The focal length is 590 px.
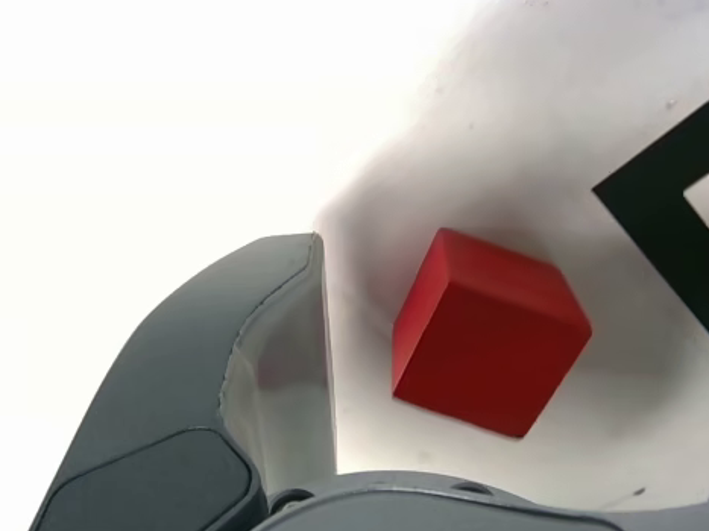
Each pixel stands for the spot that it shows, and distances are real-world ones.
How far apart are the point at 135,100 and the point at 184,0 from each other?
0.03m

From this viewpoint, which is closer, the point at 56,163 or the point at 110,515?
the point at 110,515

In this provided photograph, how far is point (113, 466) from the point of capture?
69 millimetres

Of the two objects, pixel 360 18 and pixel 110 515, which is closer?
pixel 110 515

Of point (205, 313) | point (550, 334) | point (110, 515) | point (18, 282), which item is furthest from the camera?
point (18, 282)

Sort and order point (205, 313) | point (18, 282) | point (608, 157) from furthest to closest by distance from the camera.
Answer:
1. point (18, 282)
2. point (608, 157)
3. point (205, 313)

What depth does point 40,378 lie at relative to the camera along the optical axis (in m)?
0.22

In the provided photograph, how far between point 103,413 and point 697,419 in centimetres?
20.5

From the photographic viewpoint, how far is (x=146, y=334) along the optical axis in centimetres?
9.0

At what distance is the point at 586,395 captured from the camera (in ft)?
0.68

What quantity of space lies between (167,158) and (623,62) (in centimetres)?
13.1

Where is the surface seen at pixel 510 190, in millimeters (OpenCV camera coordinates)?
(46, -22, 180)

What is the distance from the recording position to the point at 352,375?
0.691ft

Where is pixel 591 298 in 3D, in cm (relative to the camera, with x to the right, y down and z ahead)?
(7.5, 1.1, 19.3)

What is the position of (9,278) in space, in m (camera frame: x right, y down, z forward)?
(-0.123, 0.004, 0.203)

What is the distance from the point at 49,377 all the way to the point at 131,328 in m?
0.04

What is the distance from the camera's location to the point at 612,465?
0.22m

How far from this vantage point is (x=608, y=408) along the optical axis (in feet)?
0.69

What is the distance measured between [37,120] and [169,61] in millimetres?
48

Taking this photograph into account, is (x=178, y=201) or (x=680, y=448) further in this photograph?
(x=680, y=448)

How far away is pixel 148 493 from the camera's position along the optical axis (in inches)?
2.58

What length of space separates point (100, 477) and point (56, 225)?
0.15m

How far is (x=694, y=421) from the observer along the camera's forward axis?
8.25 inches
